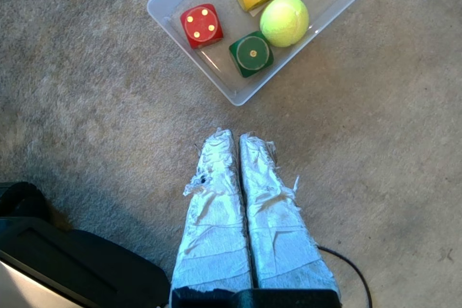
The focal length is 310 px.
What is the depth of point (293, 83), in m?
0.481
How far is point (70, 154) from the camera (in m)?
0.516
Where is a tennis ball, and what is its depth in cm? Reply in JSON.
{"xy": [284, 20], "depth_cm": 40.2}
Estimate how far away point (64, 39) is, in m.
0.473
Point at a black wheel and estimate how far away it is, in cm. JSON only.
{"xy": [5, 199], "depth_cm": 43.8}
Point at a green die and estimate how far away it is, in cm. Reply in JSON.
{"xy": [251, 54], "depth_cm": 42.1}
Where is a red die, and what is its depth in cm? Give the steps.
Pixel: (201, 25)
Edges: (195, 7), (208, 45)
Span in pixels = √((208 - 195)² + (45 - 7)²) = 40 px
True span ≈ 5.2 cm
Depth = focal length · true span / span in pixels = 310 · 5.2 / 40 = 40.3 cm
